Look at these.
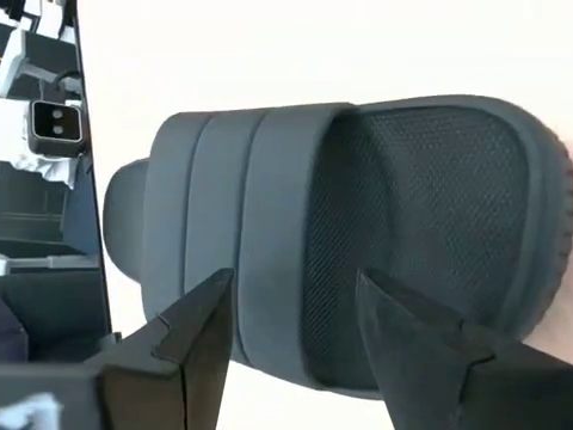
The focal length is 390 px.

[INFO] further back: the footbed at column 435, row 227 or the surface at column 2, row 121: The surface at column 2, row 121
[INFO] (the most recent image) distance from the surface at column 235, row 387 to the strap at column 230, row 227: 12cm
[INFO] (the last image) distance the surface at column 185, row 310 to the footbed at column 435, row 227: 7cm
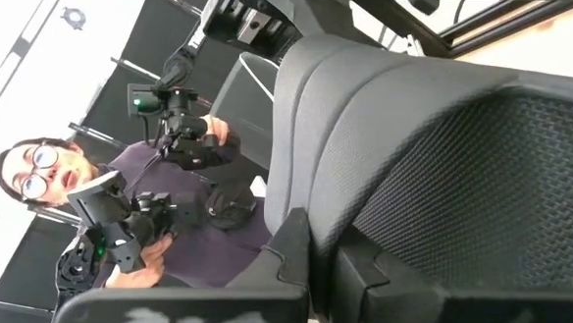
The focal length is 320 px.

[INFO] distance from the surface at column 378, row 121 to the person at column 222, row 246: 80cm
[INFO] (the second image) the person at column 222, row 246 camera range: 82cm
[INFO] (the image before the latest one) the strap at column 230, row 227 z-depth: 12cm
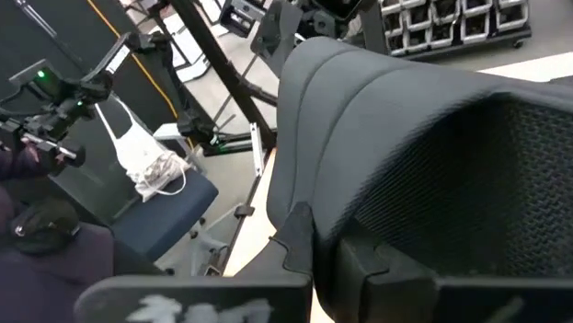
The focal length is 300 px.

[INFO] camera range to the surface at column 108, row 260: 83cm
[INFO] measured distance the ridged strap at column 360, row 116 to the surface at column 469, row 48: 246cm
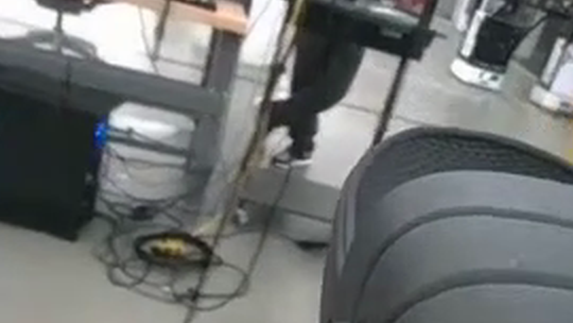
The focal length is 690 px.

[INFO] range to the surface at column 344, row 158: 357cm
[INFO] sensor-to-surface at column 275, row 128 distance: 292cm
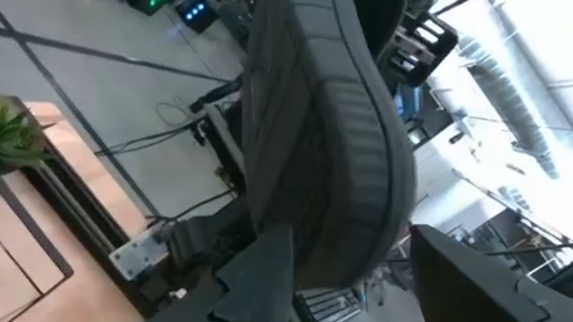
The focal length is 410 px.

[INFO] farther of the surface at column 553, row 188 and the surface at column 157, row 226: The surface at column 553, row 188
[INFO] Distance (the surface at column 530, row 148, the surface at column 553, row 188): 46cm
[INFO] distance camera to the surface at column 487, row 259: 8cm
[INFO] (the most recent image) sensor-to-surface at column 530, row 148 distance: 390cm
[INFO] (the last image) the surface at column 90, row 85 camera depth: 283cm
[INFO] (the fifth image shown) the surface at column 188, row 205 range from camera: 285cm
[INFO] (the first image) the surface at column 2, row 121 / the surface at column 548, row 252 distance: 135cm
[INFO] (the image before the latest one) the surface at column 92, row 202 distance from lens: 249cm
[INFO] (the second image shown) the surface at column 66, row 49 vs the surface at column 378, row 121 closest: The surface at column 378, row 121
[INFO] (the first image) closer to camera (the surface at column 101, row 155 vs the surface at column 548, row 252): The surface at column 548, row 252
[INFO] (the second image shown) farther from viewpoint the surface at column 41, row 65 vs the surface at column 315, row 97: The surface at column 41, row 65
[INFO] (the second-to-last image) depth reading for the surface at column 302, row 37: 268cm
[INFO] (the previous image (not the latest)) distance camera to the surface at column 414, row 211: 12cm
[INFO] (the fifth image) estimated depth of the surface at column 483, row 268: 7cm
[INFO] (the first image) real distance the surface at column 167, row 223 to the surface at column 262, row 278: 4cm
